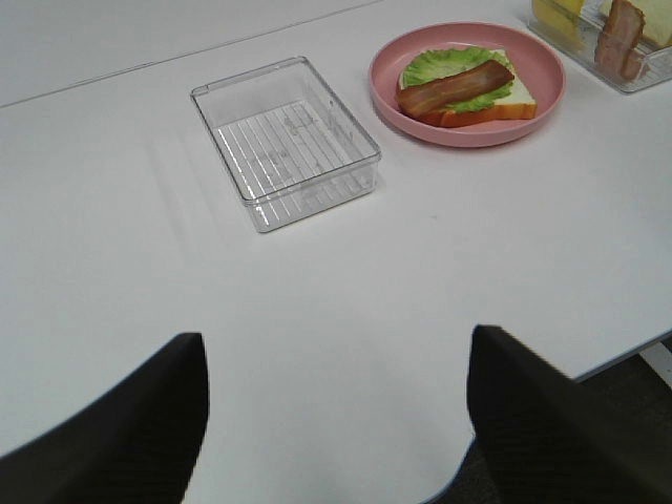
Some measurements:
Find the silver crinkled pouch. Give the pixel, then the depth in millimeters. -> There isn't a silver crinkled pouch in this view.
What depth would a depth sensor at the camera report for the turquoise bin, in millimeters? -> I can't tell, because I don't see any turquoise bin.
Say the depth of the plate. (in millimeters) -> The depth is 511 mm.
